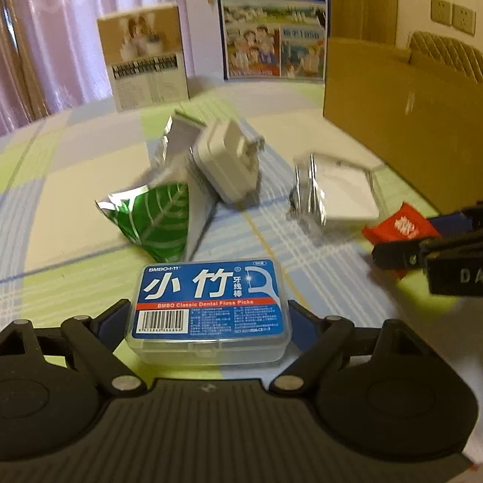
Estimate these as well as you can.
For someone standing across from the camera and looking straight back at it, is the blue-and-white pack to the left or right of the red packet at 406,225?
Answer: right
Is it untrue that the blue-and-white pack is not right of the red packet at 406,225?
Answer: no
